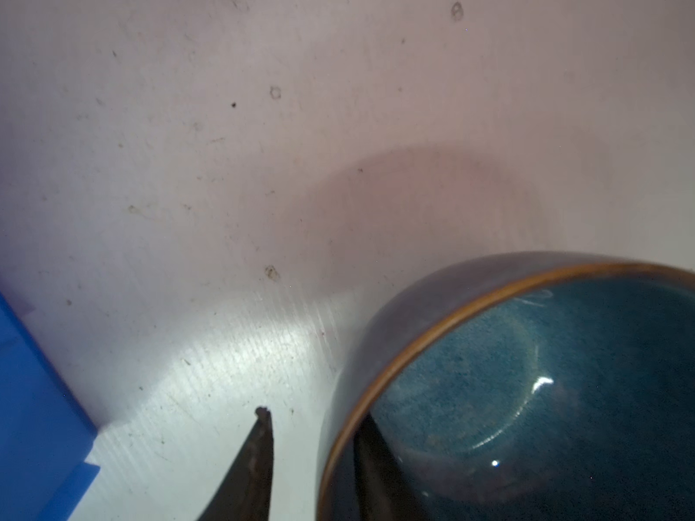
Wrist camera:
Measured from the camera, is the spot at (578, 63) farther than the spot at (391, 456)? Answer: yes
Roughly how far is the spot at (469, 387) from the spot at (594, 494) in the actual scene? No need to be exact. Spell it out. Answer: five centimetres
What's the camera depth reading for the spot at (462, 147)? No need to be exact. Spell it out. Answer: thirteen centimetres
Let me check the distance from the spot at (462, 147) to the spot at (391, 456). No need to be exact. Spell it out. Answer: eleven centimetres
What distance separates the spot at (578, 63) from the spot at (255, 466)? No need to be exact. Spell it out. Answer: eighteen centimetres
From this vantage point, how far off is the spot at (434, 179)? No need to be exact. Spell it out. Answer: thirteen centimetres
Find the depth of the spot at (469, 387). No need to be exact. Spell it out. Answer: fifteen centimetres
